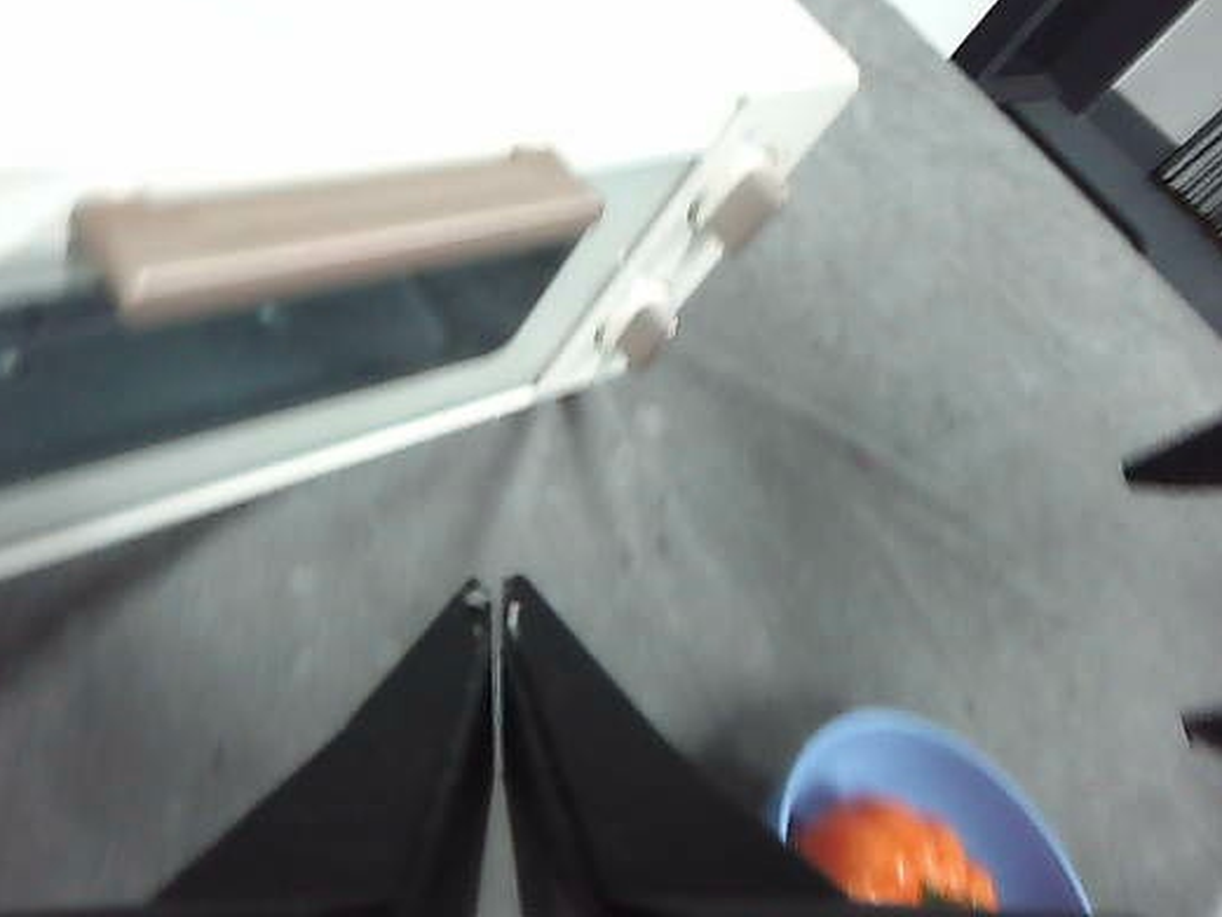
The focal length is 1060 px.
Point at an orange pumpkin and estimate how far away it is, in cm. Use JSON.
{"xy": [885, 852], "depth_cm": 36.8}
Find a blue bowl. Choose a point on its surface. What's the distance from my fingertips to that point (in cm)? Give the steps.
Where the fingertips would meet: at (507, 611), depth ≈ 12.3 cm
Blue bowl: at (894, 754), depth ≈ 41.5 cm
Ahead = object depth − fingertip depth = 41.5 − 12.3 = 29.2 cm
Right of the fingertips ≈ 15.3 cm
Down from the fingertips ≈ 12.5 cm
Distance = √(ahead² + right² + down²) = √(29.2² + 15.3² + 12.5²) = 35.3 cm
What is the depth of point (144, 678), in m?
0.35
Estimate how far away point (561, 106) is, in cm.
29.3
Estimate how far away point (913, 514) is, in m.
0.57
